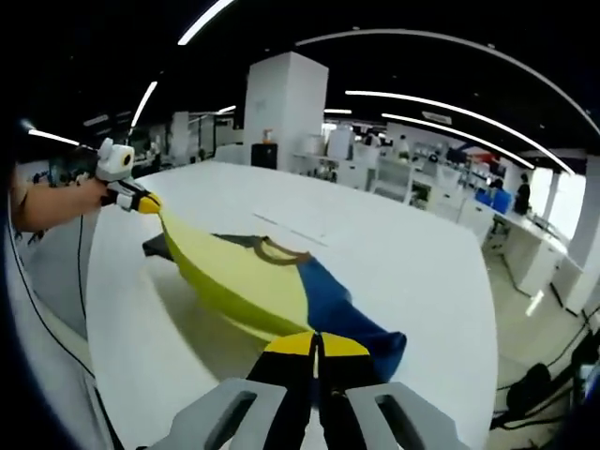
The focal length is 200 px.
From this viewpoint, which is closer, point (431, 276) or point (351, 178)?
point (431, 276)

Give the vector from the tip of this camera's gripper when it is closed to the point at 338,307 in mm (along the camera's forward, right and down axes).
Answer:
(158, 34, 50)

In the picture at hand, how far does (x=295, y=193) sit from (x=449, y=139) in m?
5.80

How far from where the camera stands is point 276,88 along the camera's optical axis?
2.52 metres

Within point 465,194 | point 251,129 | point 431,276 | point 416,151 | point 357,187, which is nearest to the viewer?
point 431,276

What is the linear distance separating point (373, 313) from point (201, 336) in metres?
0.27

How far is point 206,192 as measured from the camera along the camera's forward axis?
2.596 ft

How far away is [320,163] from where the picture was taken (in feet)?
9.80

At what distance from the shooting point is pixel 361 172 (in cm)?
219.8

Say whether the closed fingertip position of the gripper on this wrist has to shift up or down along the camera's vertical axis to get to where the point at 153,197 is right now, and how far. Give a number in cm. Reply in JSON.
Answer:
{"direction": "up", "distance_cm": 13.2}

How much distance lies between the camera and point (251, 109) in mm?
2915

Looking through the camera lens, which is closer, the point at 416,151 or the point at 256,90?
the point at 256,90

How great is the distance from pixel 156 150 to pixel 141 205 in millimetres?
5568

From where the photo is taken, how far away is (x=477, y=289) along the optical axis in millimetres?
323

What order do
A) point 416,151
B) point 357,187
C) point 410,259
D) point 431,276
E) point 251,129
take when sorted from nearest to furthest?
point 431,276
point 410,259
point 357,187
point 251,129
point 416,151

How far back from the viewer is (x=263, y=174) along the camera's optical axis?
44.15 inches

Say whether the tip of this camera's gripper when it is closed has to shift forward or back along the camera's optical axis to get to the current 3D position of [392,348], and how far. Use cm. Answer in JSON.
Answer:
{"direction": "forward", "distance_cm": 8.0}

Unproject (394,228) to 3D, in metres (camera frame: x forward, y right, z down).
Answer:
(0.584, 0.266, -0.031)

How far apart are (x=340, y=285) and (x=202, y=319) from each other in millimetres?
242

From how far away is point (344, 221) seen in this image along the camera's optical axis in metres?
0.60

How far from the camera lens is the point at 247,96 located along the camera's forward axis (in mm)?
2888

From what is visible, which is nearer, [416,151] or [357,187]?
[357,187]

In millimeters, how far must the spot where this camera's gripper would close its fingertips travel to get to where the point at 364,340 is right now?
148

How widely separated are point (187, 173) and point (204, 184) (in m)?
0.44

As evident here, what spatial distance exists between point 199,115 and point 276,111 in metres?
3.35

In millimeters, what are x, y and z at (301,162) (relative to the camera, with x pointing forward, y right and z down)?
(3097, -127, -1239)

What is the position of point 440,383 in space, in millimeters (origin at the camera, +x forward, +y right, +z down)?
(170, 178, 198)
